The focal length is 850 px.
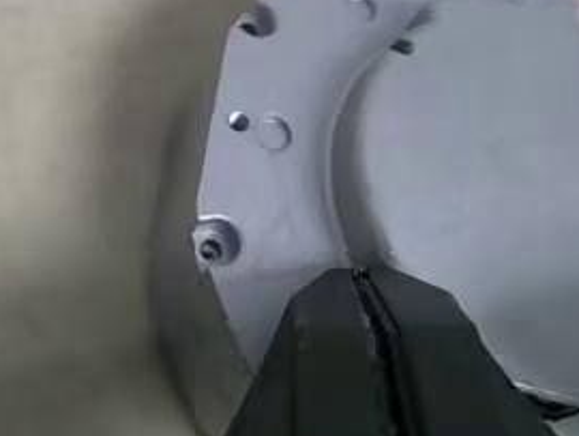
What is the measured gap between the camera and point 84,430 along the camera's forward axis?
0.365 ft

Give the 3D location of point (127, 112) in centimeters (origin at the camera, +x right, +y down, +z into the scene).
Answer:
(-2.6, -1.7, 13.4)

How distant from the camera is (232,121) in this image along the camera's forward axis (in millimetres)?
113

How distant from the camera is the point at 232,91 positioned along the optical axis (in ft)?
0.369

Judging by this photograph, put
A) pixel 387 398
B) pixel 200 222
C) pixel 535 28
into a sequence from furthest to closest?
pixel 535 28 → pixel 200 222 → pixel 387 398

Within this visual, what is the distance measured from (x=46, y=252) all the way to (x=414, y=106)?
5.5 centimetres

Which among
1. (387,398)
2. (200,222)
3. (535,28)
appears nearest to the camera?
(387,398)

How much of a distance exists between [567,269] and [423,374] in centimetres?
5.6

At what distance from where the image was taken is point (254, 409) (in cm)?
7.3

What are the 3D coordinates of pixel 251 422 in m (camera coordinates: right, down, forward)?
(-0.003, 0.017, 0.071)

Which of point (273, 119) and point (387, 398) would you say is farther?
point (273, 119)

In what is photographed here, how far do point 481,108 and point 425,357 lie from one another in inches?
2.37

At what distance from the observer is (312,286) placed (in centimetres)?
9.3

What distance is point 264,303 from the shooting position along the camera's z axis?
10.2cm

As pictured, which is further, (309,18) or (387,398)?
(309,18)

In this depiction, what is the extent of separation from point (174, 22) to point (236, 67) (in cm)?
3.9

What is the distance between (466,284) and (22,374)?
0.058m

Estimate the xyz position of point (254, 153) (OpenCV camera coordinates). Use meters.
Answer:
(-0.005, -0.008, 0.110)

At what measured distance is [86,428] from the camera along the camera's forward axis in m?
0.111

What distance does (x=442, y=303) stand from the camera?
8.3cm

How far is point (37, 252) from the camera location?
11.5 cm
